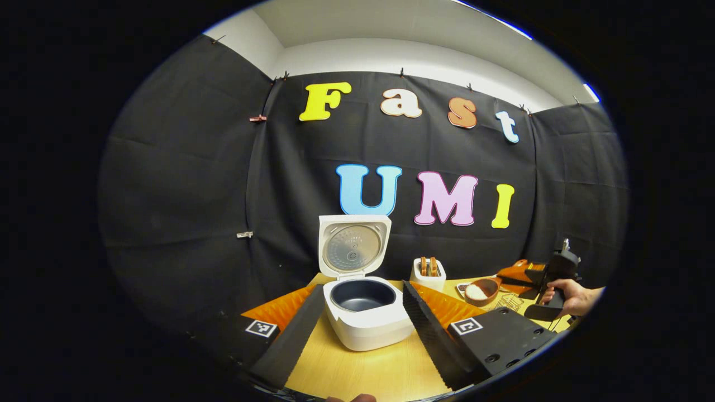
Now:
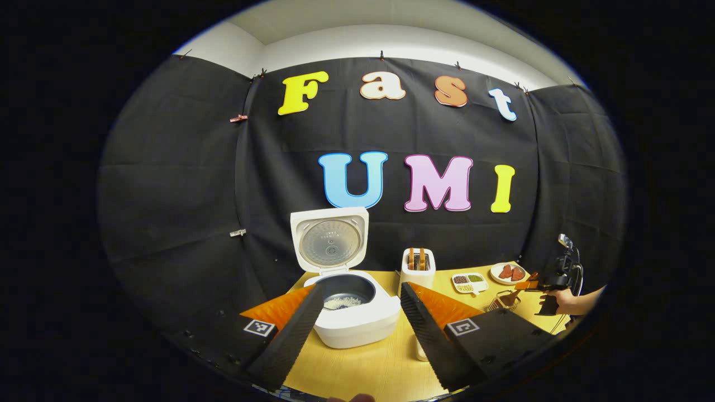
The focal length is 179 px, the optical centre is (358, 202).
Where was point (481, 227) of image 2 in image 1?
[482, 241]
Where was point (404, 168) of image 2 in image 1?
[416, 183]
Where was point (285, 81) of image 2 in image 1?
[308, 88]
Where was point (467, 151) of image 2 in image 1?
[473, 170]
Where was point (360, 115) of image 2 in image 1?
[379, 129]
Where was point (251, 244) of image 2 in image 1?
[257, 248]
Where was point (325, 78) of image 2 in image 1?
[348, 89]
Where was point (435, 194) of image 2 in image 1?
[443, 209]
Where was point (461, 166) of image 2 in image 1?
[467, 184]
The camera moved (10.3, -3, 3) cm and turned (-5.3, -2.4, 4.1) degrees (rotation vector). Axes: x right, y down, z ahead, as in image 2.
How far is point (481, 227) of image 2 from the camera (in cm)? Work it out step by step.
In image 1: (482, 241)
Lens distortion: too large to triangulate
Depth ≈ 74.7 cm
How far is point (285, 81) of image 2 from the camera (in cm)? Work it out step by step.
In image 1: (308, 88)
Lens distortion: too large to triangulate
Depth ≈ 77.3 cm
